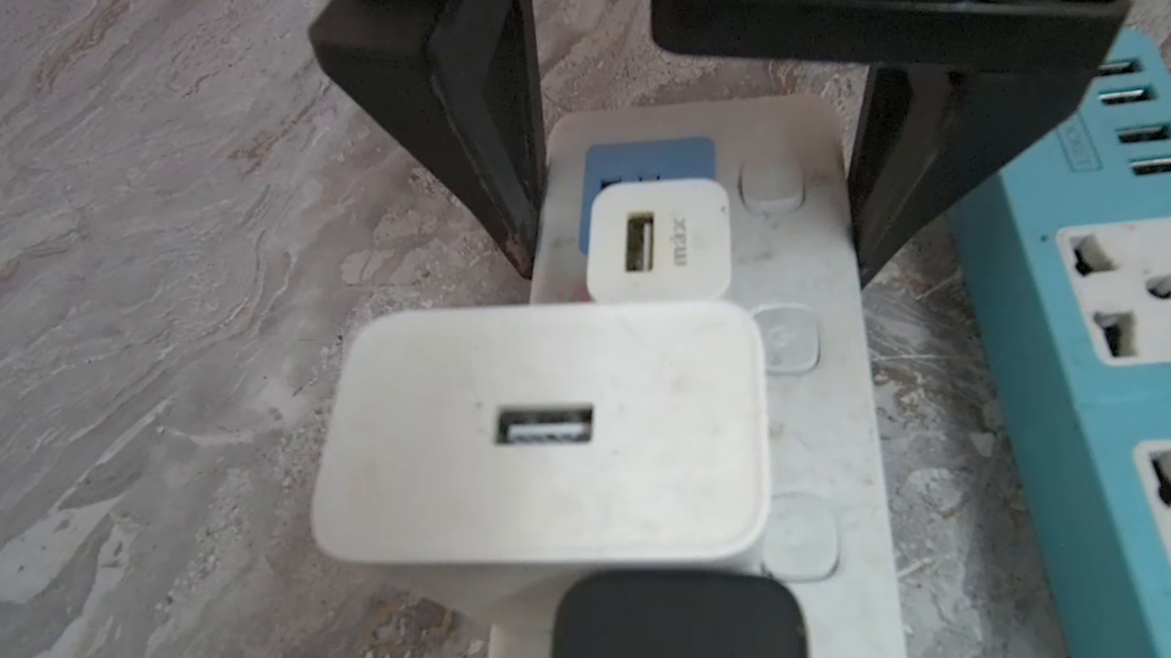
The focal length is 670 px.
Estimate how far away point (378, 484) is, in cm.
7.5
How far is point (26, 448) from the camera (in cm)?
19.1
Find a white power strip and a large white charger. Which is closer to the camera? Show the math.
White power strip: at (832, 436), depth ≈ 13.3 cm
Large white charger: at (540, 436), depth ≈ 7.5 cm
Depths: 7.5 < 13.3
Closer to the camera: large white charger
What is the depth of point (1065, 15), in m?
0.090
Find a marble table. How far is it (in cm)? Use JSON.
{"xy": [53, 416], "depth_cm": 19.5}
